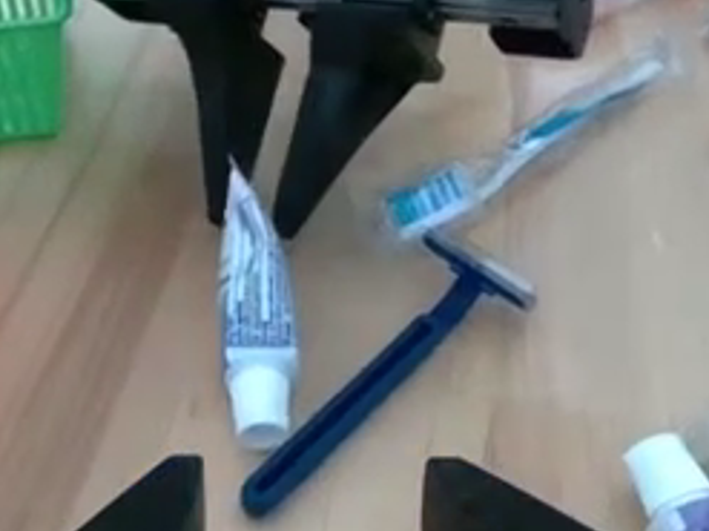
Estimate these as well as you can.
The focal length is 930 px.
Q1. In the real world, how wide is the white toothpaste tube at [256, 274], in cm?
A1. 2.2 centimeters

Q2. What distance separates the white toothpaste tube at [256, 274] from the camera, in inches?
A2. 11.3 inches

